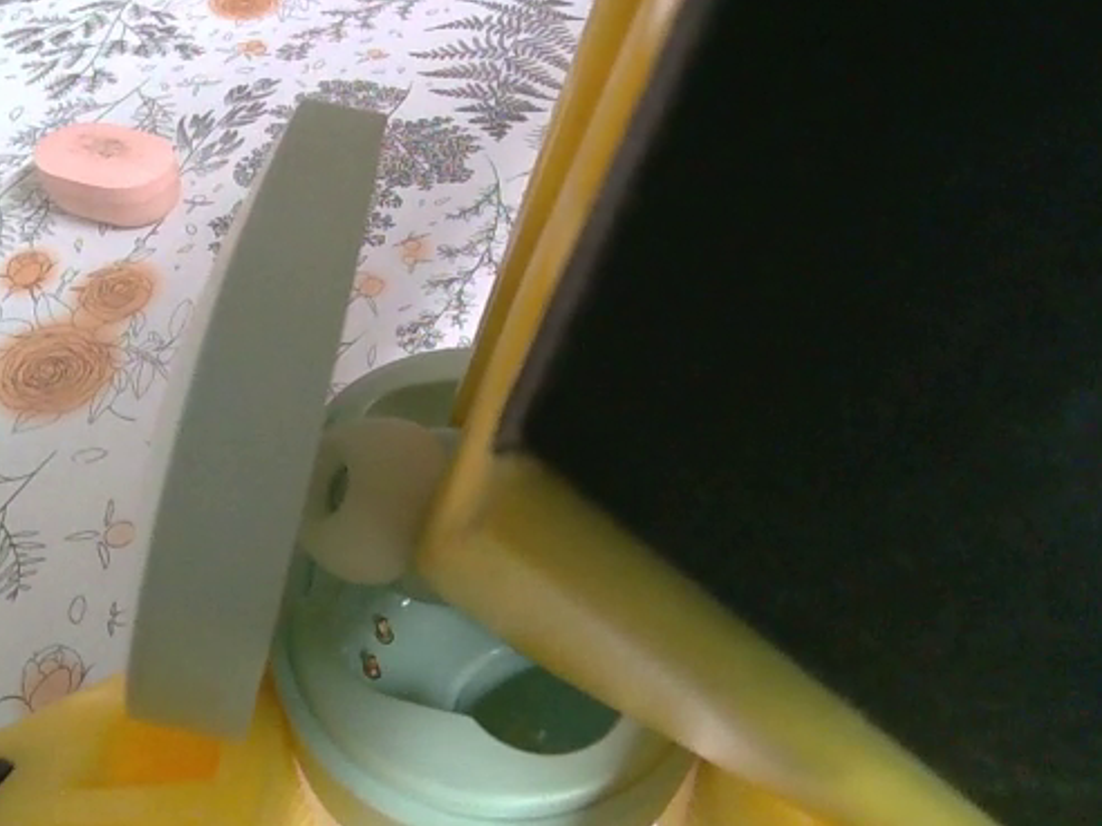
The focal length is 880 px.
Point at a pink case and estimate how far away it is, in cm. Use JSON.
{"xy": [115, 175], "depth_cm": 35.1}
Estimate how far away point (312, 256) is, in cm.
6.0
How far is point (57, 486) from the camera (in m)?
0.28
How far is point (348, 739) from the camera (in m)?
0.07
